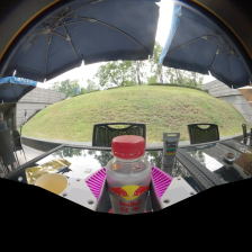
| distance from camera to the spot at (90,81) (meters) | 4.8 |
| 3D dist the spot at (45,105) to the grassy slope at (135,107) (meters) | 6.0 |
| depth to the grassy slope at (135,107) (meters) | 3.8 |
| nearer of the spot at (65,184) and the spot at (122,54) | spot at (65,184) |
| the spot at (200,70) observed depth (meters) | 1.3 |
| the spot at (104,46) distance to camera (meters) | 1.2 |
